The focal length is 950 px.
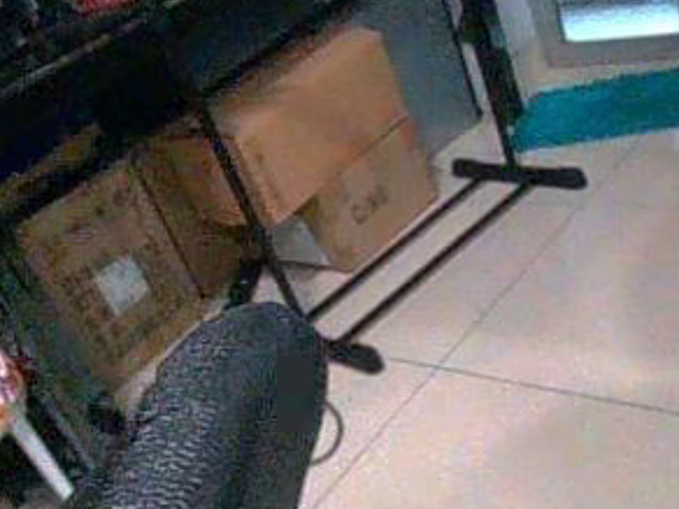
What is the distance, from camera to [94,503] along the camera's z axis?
68 millimetres

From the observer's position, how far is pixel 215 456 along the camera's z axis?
7.1 centimetres

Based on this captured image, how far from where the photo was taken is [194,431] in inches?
2.85

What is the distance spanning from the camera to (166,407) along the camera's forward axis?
7.4 cm

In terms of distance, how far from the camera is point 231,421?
0.07m
